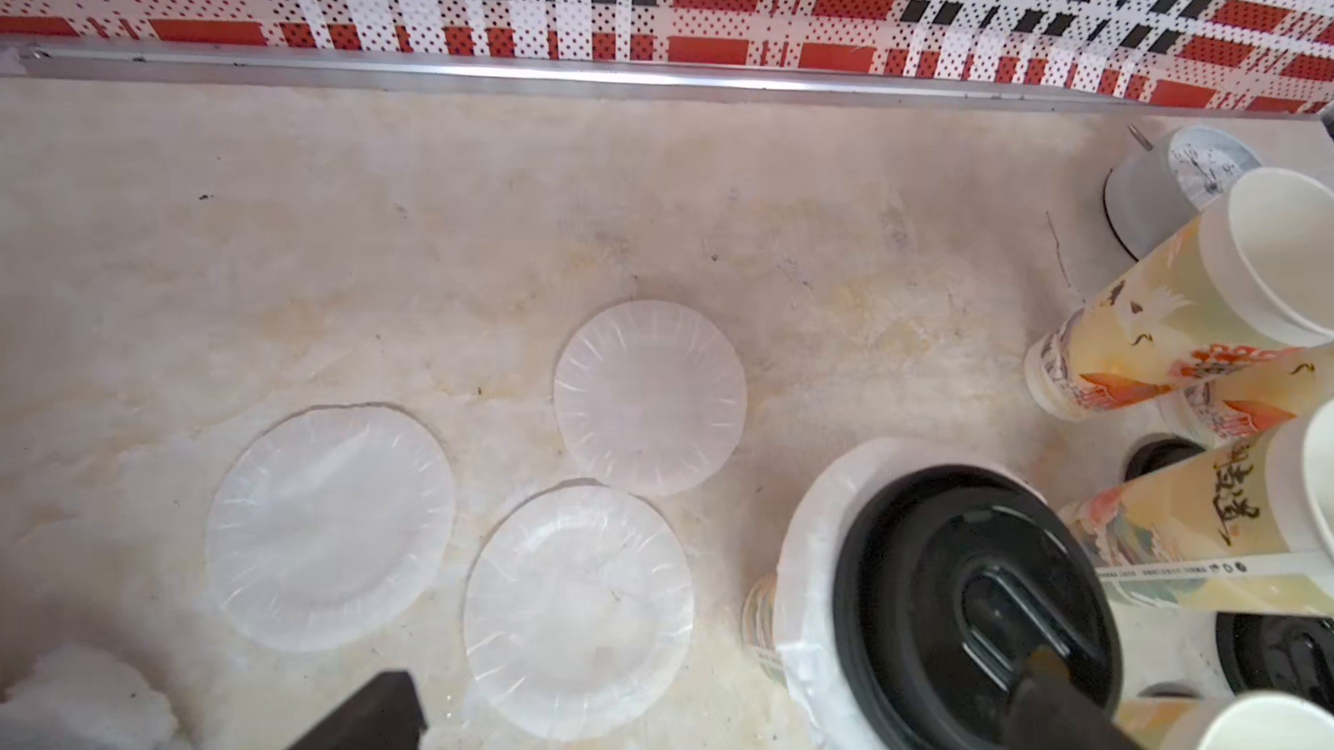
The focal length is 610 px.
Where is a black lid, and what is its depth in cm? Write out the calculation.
Location: (962, 583)
Opposite edges: (862, 709), (1071, 538)
Size in pixels = √((1071 − 862)² + (709 − 538)²) = 270 px
Real size ≈ 8.1 cm
Distance = focal length × real size ÷ size in pixels = 610 × 8.1 ÷ 270 = 18.3 cm
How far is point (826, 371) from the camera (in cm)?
41.1
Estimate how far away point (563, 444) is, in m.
0.359
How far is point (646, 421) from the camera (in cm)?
37.1
